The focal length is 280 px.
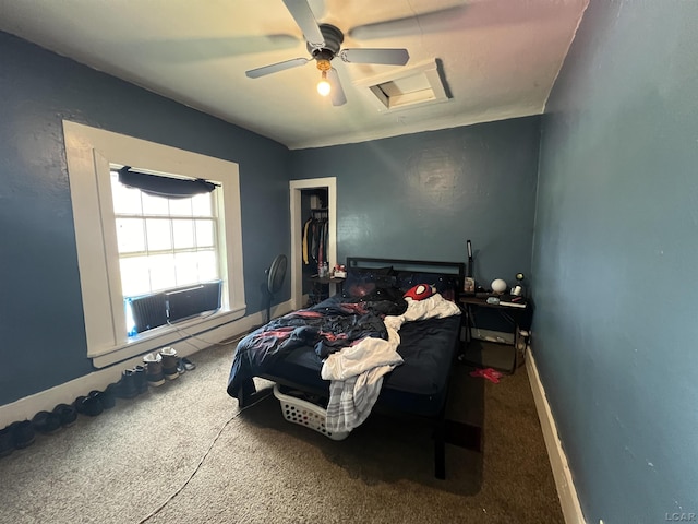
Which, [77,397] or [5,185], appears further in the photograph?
[77,397]

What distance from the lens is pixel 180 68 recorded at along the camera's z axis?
7.09ft

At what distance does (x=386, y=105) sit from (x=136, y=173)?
2409 millimetres

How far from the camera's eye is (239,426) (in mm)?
1944

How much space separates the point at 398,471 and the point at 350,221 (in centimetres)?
296

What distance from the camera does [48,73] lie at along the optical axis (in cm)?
194

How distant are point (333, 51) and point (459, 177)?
80.8 inches

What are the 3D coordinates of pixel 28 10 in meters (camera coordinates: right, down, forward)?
(-1.82, -1.43, 1.58)

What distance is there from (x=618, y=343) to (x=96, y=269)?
10.5ft

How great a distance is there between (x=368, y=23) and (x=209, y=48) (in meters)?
1.10

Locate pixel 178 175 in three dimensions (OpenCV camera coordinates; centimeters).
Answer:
(-171, -87, 278)

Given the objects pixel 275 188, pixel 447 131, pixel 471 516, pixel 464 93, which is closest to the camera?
pixel 471 516

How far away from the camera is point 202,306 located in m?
3.07

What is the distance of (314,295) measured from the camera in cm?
447

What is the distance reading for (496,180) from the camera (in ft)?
10.1

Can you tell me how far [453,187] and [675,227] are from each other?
2770mm

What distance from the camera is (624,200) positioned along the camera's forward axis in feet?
3.10

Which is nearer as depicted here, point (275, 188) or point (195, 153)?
point (195, 153)

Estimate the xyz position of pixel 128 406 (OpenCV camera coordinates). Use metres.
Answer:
(-1.71, 1.12, 2.14)

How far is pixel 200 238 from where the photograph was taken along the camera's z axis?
3141 millimetres

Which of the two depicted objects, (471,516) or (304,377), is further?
(304,377)

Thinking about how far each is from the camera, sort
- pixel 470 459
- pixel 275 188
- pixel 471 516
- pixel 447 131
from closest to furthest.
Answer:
1. pixel 471 516
2. pixel 470 459
3. pixel 447 131
4. pixel 275 188

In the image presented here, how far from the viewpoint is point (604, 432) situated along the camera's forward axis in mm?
990
